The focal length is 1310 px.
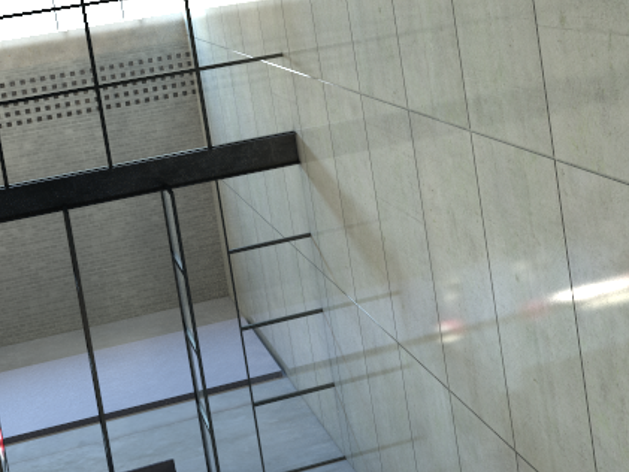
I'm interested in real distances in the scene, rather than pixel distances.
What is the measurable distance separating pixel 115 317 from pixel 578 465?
605 inches

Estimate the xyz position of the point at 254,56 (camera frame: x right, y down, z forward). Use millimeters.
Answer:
(-662, -1981, 14404)

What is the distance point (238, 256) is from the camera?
14.8 metres

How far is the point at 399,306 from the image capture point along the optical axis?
11.7m

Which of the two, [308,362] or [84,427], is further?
[84,427]

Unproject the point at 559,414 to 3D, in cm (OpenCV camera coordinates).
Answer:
(153, 110, 830)

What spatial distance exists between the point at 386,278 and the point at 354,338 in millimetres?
1944

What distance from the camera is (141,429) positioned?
17600 millimetres

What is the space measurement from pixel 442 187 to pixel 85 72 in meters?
5.67

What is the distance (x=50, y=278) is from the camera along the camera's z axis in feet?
73.2

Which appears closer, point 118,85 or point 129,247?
point 118,85

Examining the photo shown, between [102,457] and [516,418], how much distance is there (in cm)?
880

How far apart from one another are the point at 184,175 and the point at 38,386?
255 inches

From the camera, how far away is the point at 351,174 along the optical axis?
12.4m

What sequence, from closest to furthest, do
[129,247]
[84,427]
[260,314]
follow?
1. [260,314]
2. [84,427]
3. [129,247]

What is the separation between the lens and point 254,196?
14712 millimetres

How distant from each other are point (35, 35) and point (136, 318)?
31.1ft

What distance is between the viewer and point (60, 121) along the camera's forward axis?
46.2 feet

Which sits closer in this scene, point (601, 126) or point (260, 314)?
point (601, 126)

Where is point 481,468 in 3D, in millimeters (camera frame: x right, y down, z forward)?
(1279, 1745, 10218)

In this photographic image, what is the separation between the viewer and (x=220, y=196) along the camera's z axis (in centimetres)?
1462

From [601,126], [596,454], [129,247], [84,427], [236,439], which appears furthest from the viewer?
[129,247]

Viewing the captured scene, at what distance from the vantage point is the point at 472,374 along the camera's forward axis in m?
9.93
